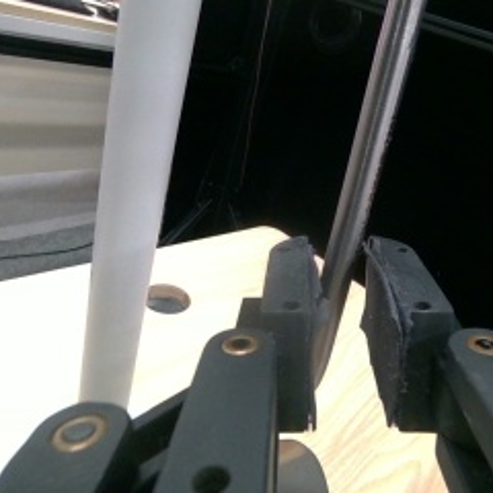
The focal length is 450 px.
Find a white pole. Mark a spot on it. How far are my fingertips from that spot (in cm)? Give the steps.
Where the fingertips would meet: pixel (334, 276), depth ≈ 11.4 cm
White pole: pixel (136, 220), depth ≈ 13.0 cm
Forward = object depth - fingertip depth = 13.0 - 11.4 = 1.6 cm
Right of the fingertips ≈ -5.6 cm
Down from the fingertips ≈ -1.5 cm
Distance = √(forward² + right² + down²) = √(1.6² + (-5.6)² + (-1.5)²) = 6.0 cm
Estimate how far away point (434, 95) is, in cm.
114.6
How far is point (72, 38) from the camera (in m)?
1.23
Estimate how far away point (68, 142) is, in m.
1.49
